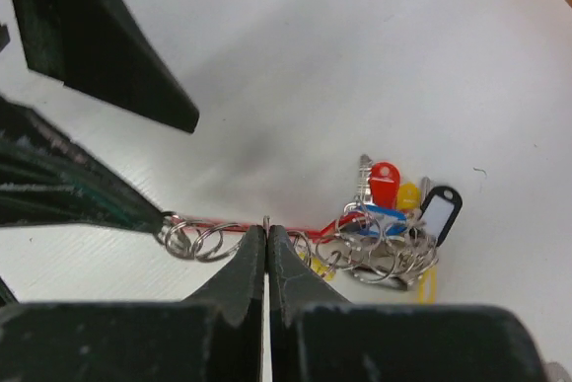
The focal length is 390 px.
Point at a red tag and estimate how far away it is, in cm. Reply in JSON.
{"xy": [384, 175], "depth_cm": 26.1}
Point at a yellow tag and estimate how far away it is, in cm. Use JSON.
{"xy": [407, 199], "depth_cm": 25.9}
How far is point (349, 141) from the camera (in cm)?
26.4
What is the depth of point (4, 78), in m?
0.271
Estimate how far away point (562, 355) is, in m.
0.255
